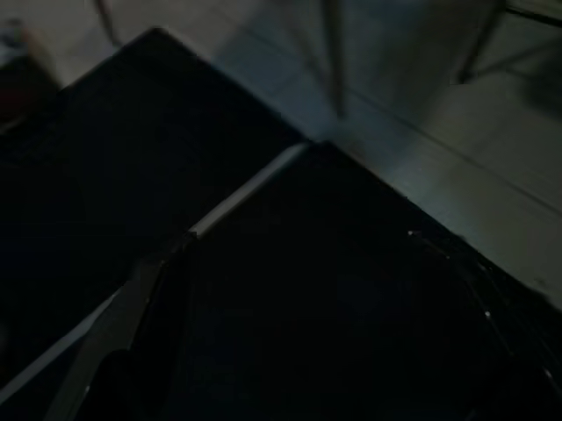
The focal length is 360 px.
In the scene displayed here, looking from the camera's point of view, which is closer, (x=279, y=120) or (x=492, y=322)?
(x=492, y=322)

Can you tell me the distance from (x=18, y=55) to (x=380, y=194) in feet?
4.14

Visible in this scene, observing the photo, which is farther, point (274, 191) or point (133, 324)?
point (274, 191)

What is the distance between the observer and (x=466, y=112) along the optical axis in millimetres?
912

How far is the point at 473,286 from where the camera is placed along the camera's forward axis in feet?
0.26

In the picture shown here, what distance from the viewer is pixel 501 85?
3.059 feet

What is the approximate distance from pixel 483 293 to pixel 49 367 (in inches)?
38.33

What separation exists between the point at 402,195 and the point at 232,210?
0.41m

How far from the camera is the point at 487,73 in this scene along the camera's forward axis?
3.152 feet

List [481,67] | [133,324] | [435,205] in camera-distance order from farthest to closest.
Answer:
1. [481,67]
2. [435,205]
3. [133,324]

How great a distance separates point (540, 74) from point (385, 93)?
395 millimetres

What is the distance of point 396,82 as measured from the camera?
1010 millimetres

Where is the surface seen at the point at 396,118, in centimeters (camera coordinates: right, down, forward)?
(30.3, -23.8, 94.5)

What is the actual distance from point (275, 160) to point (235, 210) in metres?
0.18

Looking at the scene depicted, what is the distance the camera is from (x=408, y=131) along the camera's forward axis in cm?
91.9

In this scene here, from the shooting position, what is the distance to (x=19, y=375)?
809 millimetres

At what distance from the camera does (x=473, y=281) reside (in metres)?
0.08

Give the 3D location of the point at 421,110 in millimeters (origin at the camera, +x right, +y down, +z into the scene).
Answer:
(371, -261, 944)

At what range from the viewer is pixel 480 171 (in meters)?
0.83

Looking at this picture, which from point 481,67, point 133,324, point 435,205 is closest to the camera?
point 133,324

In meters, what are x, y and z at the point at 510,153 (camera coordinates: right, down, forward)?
(0.543, -0.132, 0.841)

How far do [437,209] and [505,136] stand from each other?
26.6 cm
